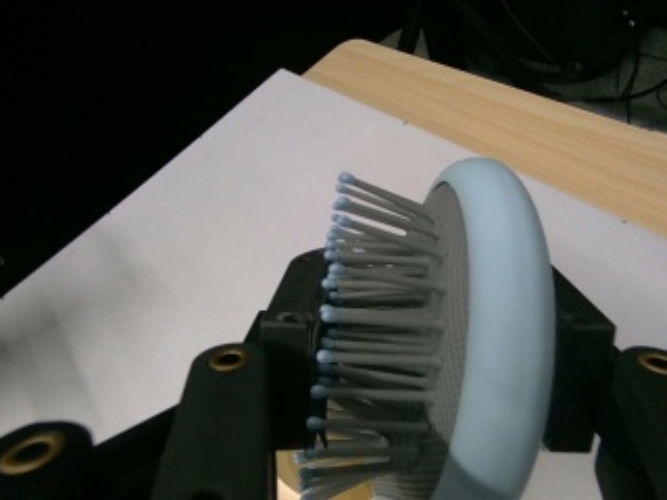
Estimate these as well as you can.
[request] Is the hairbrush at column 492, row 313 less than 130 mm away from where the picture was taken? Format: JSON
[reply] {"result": true}
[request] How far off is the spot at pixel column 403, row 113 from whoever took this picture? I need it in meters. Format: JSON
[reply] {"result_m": 0.440}
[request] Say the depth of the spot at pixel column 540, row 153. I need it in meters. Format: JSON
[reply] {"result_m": 0.352}
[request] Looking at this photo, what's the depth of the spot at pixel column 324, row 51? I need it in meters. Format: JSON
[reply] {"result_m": 1.253}
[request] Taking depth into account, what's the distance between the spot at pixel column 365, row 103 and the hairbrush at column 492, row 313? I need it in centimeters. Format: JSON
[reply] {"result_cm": 43.2}
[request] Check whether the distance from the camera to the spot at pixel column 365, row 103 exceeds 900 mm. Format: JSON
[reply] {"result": false}
